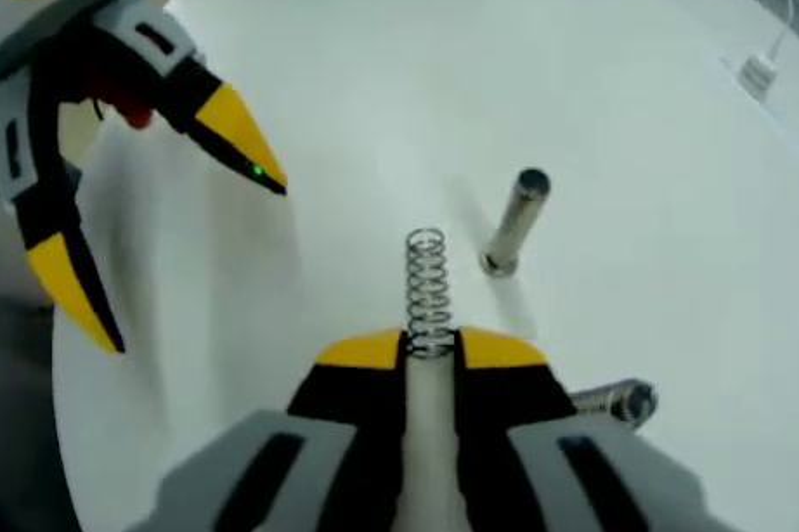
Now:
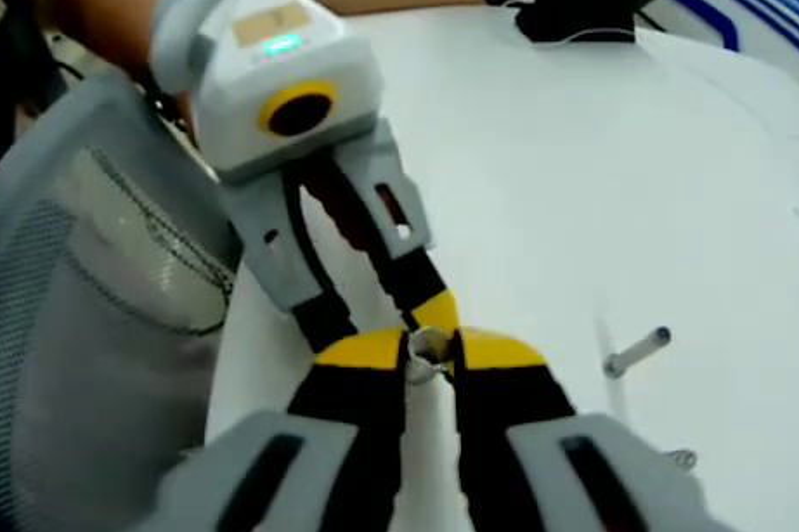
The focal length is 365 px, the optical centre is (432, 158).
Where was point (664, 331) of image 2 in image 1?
[535, 176]
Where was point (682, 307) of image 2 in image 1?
[590, 169]
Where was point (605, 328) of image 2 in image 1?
[474, 208]
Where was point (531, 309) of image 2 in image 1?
[360, 198]
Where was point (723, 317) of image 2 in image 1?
[657, 177]
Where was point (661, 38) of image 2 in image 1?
out of view
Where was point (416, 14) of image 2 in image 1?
out of view
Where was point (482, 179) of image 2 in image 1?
[305, 69]
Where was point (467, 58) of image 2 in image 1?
out of view
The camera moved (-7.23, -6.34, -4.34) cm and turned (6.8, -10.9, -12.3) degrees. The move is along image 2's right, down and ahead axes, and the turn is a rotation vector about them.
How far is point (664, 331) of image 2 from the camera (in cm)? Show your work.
Match in image 1: (535, 176)
Lens distortion: too large to triangulate
Depth by eye: about 14.7 cm
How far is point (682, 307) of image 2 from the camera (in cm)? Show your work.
Match in image 1: (590, 169)
Lens distortion: too large to triangulate
Depth by eye: about 21.3 cm
